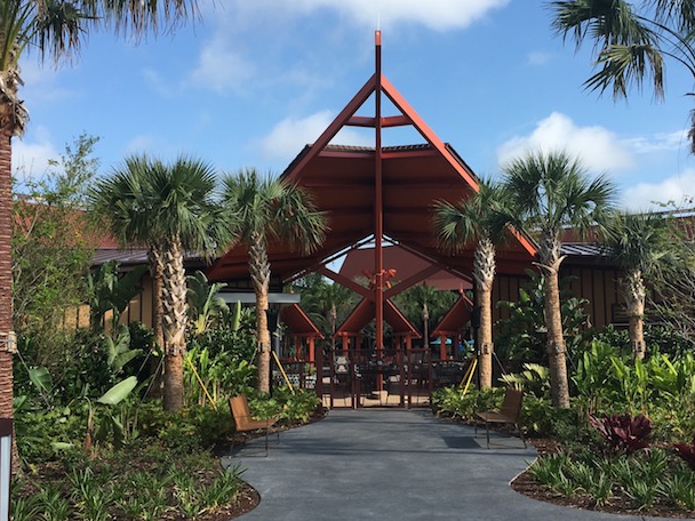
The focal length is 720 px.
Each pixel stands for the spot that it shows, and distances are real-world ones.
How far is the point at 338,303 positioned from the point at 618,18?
32.8 meters

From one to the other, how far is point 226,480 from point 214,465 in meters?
1.23

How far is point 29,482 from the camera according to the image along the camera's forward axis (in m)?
8.16

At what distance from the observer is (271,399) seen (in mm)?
14469

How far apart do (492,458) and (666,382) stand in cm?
458

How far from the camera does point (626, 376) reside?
12.7 metres

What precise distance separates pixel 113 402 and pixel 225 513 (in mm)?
3721

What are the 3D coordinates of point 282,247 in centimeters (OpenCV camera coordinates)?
(-204, -42, 2282)

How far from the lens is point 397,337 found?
3352cm

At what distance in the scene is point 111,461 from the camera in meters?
9.20

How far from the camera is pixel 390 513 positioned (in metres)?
7.32

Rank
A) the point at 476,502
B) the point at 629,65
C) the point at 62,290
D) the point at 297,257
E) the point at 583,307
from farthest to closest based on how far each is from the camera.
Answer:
the point at 297,257
the point at 583,307
the point at 62,290
the point at 629,65
the point at 476,502

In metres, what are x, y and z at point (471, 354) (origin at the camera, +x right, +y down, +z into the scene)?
(3.33, 2.53, 19.14)

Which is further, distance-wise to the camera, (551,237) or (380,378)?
(380,378)

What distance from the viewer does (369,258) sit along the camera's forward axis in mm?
34214

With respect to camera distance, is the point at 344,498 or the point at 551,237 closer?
the point at 344,498

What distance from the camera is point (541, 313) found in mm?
17025

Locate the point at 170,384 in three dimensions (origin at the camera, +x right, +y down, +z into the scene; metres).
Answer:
(-2.86, 2.01, 11.85)

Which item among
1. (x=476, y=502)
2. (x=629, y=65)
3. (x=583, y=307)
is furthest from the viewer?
(x=583, y=307)

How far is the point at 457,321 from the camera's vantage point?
2847 cm

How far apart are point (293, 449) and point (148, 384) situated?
352 cm

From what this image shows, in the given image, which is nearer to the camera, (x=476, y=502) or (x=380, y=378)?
(x=476, y=502)

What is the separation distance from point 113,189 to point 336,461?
19.2 ft
